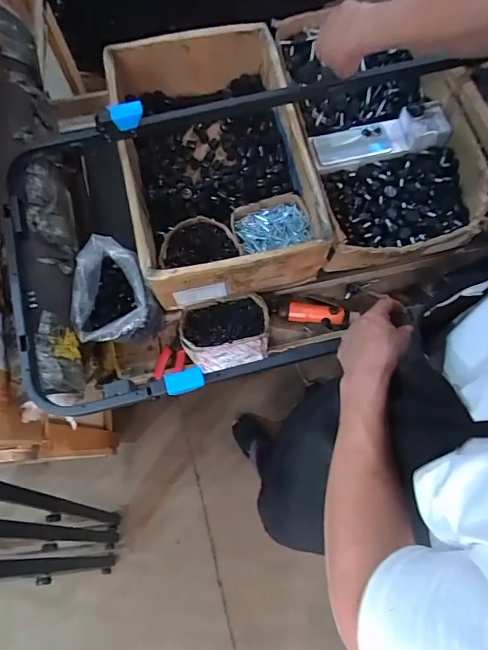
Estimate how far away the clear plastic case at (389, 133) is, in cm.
90.1
